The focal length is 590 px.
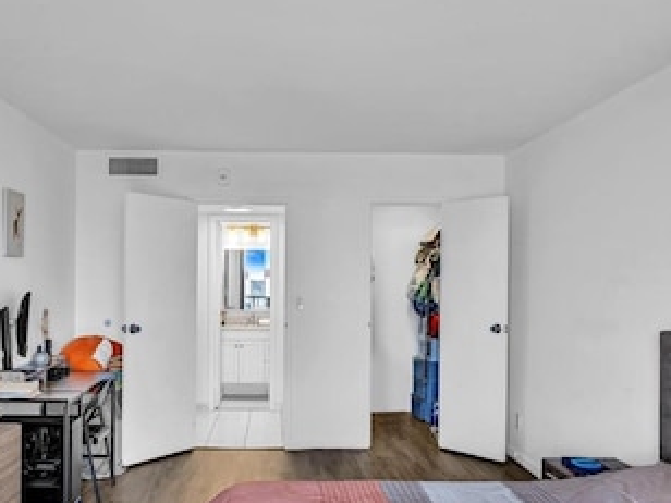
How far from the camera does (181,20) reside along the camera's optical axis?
2.40 metres

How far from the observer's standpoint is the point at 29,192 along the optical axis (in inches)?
148

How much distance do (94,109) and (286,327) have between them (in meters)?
2.25

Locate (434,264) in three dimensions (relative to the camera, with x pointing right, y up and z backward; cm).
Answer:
(92, -15, -575)

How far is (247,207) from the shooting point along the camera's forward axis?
16.7 feet

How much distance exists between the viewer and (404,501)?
2.17 metres

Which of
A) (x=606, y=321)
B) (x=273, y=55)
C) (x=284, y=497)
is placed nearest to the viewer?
(x=284, y=497)

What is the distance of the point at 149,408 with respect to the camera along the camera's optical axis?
4355 millimetres

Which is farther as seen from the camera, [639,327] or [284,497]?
[639,327]

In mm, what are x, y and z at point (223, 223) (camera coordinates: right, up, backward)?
(-1300, 295, -6634)

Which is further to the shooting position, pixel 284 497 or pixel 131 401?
pixel 131 401

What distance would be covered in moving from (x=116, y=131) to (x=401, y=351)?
11.8ft

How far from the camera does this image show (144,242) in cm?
443

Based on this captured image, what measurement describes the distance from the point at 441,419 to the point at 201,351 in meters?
2.80

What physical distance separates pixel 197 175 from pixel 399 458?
2.81 metres

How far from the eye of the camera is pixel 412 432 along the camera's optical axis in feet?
17.8

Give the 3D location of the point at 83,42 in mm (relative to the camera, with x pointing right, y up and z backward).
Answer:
(-1132, 921, -2615)

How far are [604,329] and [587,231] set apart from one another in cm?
62

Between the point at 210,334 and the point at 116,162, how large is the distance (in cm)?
244

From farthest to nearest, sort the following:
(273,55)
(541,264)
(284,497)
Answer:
(541,264), (273,55), (284,497)

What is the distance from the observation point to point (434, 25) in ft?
8.26

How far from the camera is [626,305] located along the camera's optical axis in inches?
126
